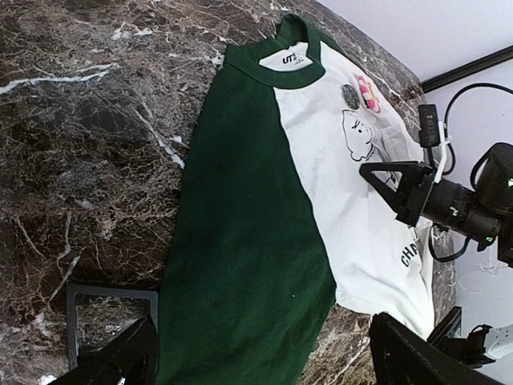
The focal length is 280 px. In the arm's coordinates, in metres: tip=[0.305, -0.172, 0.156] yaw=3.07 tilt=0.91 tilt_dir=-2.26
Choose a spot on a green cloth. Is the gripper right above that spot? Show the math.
Green cloth: pixel (248, 290)
Spot straight below the gripper: (157, 299)
Offset right in the picture ≈ 0.087 m
Offset up in the picture ≈ 0.005 m
Picture right, in the arm's axes = (cos(yaw), sin(yaw)) = (cos(3.07), sin(3.07)) = (-0.997, 0.072)
Picture up, in the arm's axes = (-sin(yaw), cos(yaw)) = (-0.072, -0.997)
Move = offset right × picture right + offset up × picture up = 0.087 × (-0.997, 0.072) + 0.005 × (-0.072, -0.997) = (-0.087, 0.001) m
Goal = tip + move = (0.305, -0.172) + (-0.087, 0.001) = (0.218, -0.171) m
Length of the move = √((-0.087)² + 0.001²) = 0.087 m
Lined up (within 0.02 m)? 0.087 ≥ 0.02, so no
